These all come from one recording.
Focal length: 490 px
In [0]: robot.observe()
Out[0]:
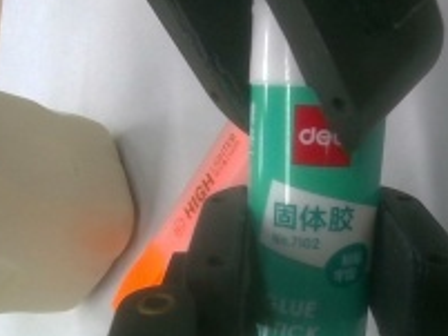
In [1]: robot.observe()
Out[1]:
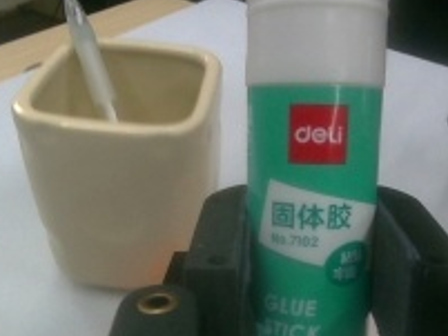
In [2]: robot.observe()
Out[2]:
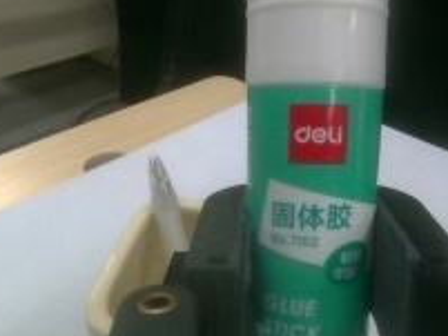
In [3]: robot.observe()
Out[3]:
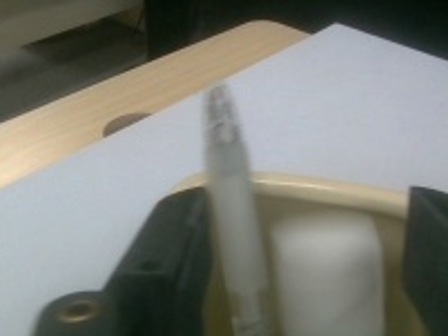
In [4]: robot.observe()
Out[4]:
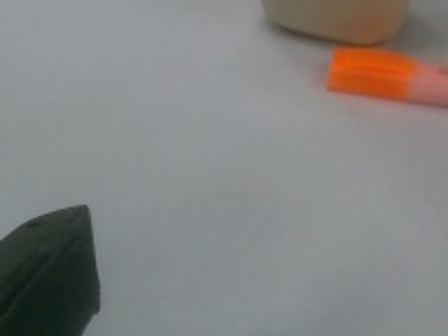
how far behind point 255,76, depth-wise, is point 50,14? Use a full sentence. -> Relative to the camera, point 50,14 is deeper than point 255,76 by 0.046 meters.
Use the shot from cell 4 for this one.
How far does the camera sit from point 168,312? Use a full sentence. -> Measured from the camera, point 168,312 is 0.156 meters away.
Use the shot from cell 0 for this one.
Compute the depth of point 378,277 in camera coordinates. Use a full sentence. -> Point 378,277 is at a depth of 0.081 meters.
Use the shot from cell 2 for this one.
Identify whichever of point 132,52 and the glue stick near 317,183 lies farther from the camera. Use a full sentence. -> Looking at point 132,52 and the glue stick near 317,183, the one further back is point 132,52.
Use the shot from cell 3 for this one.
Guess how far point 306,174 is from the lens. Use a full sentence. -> Relative to the camera, point 306,174 sits at a depth of 0.306 meters.
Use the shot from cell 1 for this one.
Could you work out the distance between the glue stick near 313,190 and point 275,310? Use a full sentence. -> Measured in 3D, the distance from the glue stick near 313,190 to point 275,310 is 0.023 meters.
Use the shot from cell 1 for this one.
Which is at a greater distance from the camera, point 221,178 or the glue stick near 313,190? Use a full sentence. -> Depth comparison of point 221,178 and the glue stick near 313,190: the farther is point 221,178.
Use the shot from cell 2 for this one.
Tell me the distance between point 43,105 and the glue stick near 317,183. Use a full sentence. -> The vector from point 43,105 to the glue stick near 317,183 has a length of 1.940 meters.
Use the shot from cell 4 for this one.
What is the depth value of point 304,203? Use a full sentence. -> From where the picture was taken, point 304,203 is about 0.188 meters away.
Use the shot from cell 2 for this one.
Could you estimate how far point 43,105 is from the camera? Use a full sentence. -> From the look of it, point 43,105 is 1.879 meters from the camera.
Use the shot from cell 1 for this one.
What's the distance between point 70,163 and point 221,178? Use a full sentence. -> Going straight from point 70,163 to point 221,178 covers 0.151 meters.
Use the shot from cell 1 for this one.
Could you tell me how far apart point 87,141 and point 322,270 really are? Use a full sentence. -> Point 322,270 lies at a distance from point 87,141 of about 0.137 meters.
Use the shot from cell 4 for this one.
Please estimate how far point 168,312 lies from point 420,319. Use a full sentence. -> Measured point to point, point 168,312 and point 420,319 are 0.082 meters apart.
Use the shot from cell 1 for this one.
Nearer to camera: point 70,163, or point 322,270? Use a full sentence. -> Out of point 70,163 and point 322,270, closest to the camera is point 322,270.
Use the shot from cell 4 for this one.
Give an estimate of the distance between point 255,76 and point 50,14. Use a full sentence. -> The actual distance between point 255,76 and point 50,14 is close to 0.133 meters.
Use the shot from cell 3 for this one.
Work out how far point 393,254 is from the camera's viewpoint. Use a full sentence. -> From the lens, point 393,254 is about 0.113 meters away.
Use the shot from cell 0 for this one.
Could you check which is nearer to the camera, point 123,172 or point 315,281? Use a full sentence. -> Of point 123,172 and point 315,281, the lower depth value goes to point 315,281.
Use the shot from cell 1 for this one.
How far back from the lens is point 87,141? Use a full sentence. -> Relative to the camera, point 87,141 sits at a depth of 0.195 meters.
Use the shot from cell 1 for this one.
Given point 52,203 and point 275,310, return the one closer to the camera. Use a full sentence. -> Of point 52,203 and point 275,310, the lower depth value goes to point 275,310.
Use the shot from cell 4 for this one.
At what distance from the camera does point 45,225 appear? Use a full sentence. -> From the look of it, point 45,225 is 0.086 meters from the camera.
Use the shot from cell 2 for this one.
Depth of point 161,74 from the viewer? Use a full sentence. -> Point 161,74 appears at a camera distance of 1.647 meters.
